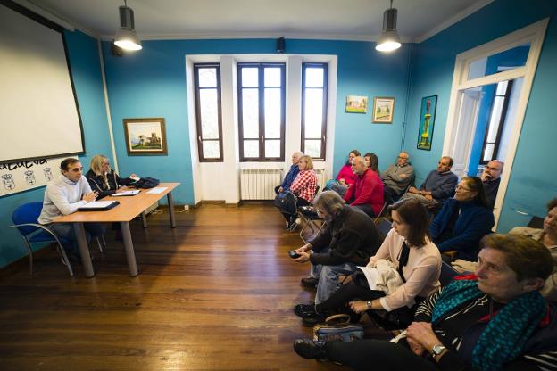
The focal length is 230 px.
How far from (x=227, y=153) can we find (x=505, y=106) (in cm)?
600

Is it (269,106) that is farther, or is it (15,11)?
(269,106)

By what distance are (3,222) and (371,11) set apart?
566 cm

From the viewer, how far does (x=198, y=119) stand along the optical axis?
16.7ft

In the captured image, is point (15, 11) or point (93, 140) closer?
point (15, 11)

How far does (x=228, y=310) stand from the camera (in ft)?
7.26

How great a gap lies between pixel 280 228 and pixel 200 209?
2065 mm

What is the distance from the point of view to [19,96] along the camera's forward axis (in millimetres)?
2943

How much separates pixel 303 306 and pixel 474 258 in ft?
5.27

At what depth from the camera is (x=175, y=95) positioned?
458cm

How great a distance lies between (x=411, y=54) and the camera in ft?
14.8

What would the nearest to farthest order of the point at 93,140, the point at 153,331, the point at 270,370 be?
the point at 270,370 < the point at 153,331 < the point at 93,140

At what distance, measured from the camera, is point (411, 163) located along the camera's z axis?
4.73 meters

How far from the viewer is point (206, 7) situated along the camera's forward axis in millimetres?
3340

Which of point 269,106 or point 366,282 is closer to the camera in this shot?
point 366,282

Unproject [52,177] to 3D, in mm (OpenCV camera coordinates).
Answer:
(-3350, -112, 3400)

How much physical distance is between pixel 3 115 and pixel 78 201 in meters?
1.31

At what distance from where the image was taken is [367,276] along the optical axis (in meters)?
1.66

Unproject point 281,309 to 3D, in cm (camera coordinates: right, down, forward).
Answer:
(3, 120, 223)

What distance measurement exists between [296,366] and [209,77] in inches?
203

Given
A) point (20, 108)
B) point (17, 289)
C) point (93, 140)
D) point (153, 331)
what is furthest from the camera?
point (93, 140)

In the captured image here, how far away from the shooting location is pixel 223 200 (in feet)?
17.9

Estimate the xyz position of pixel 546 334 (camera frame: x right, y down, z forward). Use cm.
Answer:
(106, 59, 91)
